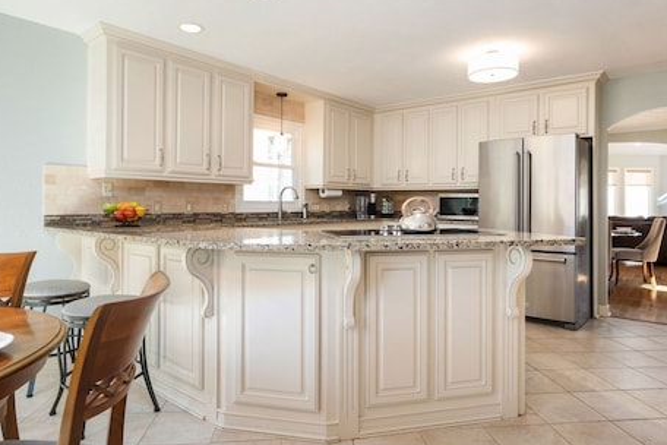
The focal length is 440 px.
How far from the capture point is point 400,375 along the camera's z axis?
211cm

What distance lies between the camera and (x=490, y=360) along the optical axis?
2235 millimetres

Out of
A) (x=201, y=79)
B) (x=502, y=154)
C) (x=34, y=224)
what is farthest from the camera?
(x=502, y=154)

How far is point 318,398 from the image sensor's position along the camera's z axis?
2051 mm

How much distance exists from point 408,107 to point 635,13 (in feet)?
8.80

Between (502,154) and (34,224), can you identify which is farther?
(502,154)

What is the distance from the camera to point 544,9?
269cm

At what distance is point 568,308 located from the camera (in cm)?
388

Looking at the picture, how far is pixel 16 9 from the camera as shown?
111 inches

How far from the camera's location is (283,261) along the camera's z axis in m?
2.06

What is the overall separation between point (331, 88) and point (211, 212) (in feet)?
5.92

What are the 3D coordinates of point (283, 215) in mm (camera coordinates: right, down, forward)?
(-547, -78, 4811)

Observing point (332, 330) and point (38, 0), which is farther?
point (38, 0)

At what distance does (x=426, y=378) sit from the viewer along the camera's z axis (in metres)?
2.15

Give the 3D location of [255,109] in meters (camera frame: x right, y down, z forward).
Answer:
(-0.81, -1.18, 4.52)

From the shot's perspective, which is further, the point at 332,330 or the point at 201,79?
the point at 201,79

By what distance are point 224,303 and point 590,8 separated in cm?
279

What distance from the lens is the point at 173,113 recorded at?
3447mm

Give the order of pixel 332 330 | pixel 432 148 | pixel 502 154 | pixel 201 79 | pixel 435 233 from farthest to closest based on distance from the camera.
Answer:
1. pixel 432 148
2. pixel 502 154
3. pixel 201 79
4. pixel 435 233
5. pixel 332 330

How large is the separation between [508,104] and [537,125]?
0.39m

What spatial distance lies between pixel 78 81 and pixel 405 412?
10.4 ft

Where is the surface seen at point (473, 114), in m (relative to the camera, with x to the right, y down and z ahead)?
(1.53, -1.18, 4.73)

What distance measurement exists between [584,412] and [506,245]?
1.03 meters
